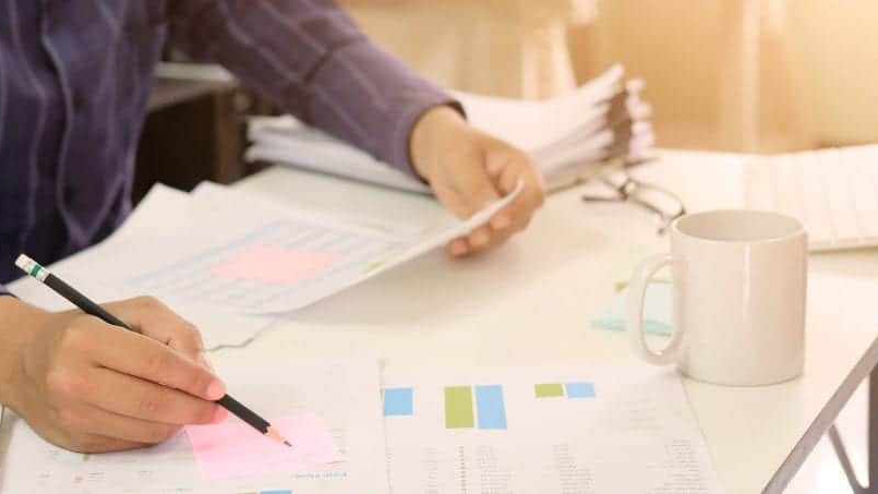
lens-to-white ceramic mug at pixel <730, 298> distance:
1.15 meters
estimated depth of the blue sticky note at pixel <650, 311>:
1.27 meters
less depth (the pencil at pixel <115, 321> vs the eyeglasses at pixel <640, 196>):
the pencil
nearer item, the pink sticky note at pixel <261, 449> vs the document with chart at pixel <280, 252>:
the pink sticky note
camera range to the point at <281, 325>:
1.29 meters
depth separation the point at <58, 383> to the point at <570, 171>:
0.47 meters
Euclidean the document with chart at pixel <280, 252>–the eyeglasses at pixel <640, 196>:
0.29 meters
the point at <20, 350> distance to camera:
1.16 meters
